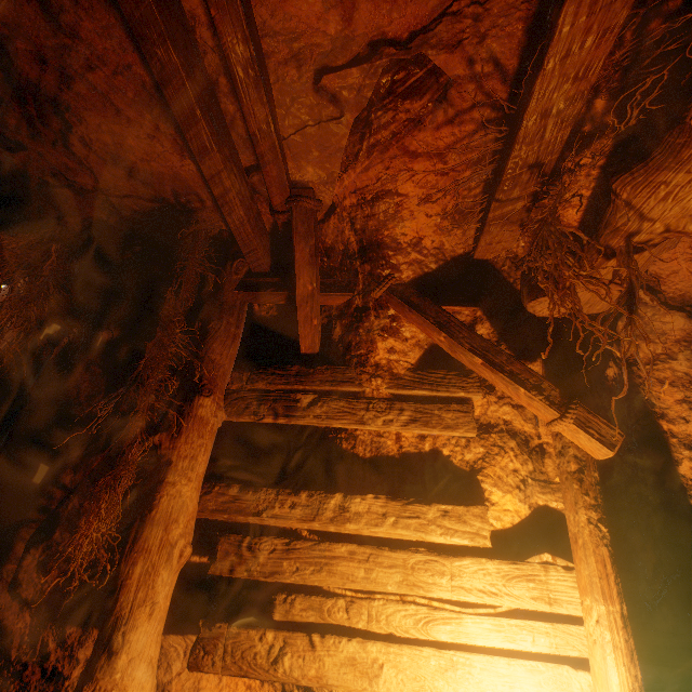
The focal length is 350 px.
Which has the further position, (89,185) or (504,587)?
(89,185)

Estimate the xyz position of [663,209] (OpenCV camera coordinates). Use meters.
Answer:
(1.59, -0.68, 1.73)

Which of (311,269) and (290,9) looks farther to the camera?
(311,269)

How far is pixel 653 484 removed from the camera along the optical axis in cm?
243

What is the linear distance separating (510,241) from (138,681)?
11.8 feet

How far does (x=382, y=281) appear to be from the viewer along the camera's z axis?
2.67m

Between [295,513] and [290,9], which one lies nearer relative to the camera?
[290,9]

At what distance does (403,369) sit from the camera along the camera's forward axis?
280 cm

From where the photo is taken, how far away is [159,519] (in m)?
2.13

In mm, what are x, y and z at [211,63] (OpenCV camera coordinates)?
(-774, -1626, 1989)

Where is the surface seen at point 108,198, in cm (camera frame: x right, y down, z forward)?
(-196, -122, 286)

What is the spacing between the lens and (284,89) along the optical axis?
205 cm

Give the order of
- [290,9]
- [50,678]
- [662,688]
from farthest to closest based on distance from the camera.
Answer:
[50,678]
[662,688]
[290,9]

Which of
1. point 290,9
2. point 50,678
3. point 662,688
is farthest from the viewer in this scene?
point 50,678

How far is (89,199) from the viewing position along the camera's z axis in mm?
2850

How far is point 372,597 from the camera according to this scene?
7.83 ft

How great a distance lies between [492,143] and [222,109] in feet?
5.73

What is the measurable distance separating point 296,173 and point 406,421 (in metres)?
1.98

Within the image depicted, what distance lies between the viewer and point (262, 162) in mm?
2303

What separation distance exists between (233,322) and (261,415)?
80cm

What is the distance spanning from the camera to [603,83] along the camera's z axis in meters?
1.91

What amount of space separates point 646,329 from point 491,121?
81.7 inches

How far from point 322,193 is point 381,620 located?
2864mm
